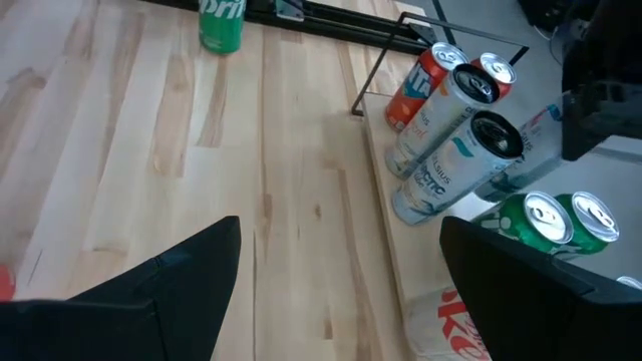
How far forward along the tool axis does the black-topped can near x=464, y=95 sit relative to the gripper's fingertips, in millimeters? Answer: About 231 millimeters.
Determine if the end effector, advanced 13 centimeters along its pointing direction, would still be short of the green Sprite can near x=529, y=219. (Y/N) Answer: Y
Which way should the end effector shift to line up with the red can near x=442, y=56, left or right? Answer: The answer is right.
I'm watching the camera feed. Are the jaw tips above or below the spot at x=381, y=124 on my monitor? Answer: The jaw tips appear below the spot at x=381, y=124 in the camera image.
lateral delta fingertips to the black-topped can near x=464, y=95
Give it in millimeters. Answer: Should be 132 millimeters to the right.
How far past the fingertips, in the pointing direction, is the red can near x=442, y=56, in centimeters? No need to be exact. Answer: About 33 centimeters, forward only.
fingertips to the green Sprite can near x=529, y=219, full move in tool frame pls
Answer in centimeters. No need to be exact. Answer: It's 18 centimeters to the right, 8 centimeters down and 17 centimeters forward.
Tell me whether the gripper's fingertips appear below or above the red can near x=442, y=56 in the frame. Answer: The gripper's fingertips appear below the red can near x=442, y=56 in the frame.
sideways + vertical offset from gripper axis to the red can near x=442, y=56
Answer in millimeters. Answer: Aligning the claw with the red can near x=442, y=56 in the gripper's own frame takes 142 millimeters to the right and 56 millimeters up.
